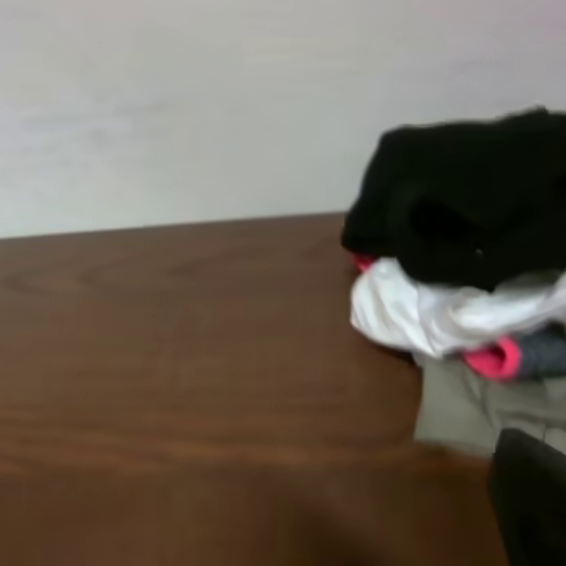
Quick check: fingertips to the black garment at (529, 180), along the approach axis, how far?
8.9 in.
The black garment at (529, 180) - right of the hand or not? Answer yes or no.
Yes.
